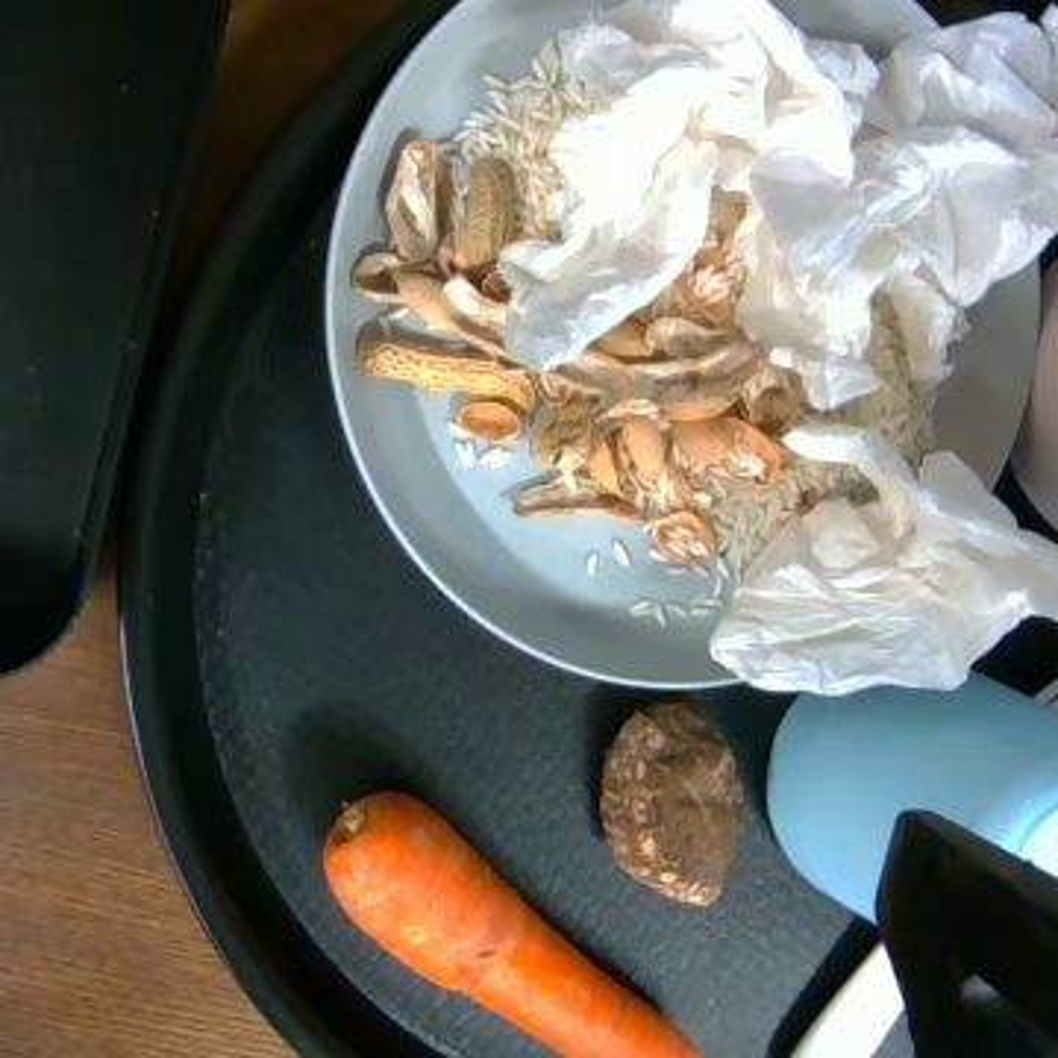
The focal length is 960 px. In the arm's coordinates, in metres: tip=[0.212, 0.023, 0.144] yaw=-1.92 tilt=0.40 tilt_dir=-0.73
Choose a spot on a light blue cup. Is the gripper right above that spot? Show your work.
Light blue cup: pixel (968, 753)
Going straight down, the gripper lands at: (329, 611)
Gap right in the image: about 0.136 m
Gap up in the image: about -0.024 m
Image right, in the arm's axes = (cos(yaw), sin(yaw)) = (cos(-1.92), sin(-1.92)) = (-0.342, -0.940)
Image up, in the arm's axes = (-sin(yaw), cos(yaw)) = (0.940, -0.342)
Move = gap right * image right + gap up * image up = 0.136 * (-0.342, -0.940) + (-0.024) * (0.940, -0.342) = (-0.069, -0.120) m
Target = tip + move = (0.212, 0.023) + (-0.069, -0.120) = (0.143, -0.097) m
Length of the move = sqrt((-0.069)^2 + (-0.120)^2) = 0.138 m
Lined up (within 0.02 m)? 0.138 >= 0.02, so no
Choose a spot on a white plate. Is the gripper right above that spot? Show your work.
White plate: pixel (504, 562)
Going straight down, the gripper lands at: (329, 611)
Gap right in the image: about 0.044 m
Gap up in the image: about 0.013 m
Image right, in the arm's axes = (cos(yaw), sin(yaw)) = (cos(-1.92), sin(-1.92)) = (-0.342, -0.940)
Image up, in the arm's axes = (-sin(yaw), cos(yaw)) = (0.940, -0.342)
Move = gap right * image right + gap up * image up = 0.044 * (-0.342, -0.940) + 0.013 * (0.940, -0.342) = (-0.003, -0.046) m
Target = tip + move = (0.212, 0.023) + (-0.003, -0.046) = (0.209, -0.023) m
Length of the move = sqrt((-0.003)^2 + (-0.046)^2) = 0.046 m
Lined up (within 0.02 m)? 0.046 >= 0.02, so no
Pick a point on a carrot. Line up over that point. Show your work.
Carrot: pixel (433, 906)
Going straight down, the gripper lands at: (329, 611)
Gap right in the image: about 0.023 m
Gap up in the image: about -0.067 m
Image right, in the arm's axes = (cos(yaw), sin(yaw)) = (cos(-1.92), sin(-1.92)) = (-0.342, -0.940)
Image up, in the arm's axes = (-sin(yaw), cos(yaw)) = (0.940, -0.342)
Move = gap right * image right + gap up * image up = 0.023 * (-0.342, -0.940) + (-0.067) * (0.940, -0.342) = (-0.071, 0.001) m
Target = tip + move = (0.212, 0.023) + (-0.071, 0.001) = (0.141, 0.024) m
Length of the move = sqrt((-0.071)^2 + 0.001^2) = 0.071 m
Lined up before moving (within 0.02 m)? 0.071 >= 0.02, so no
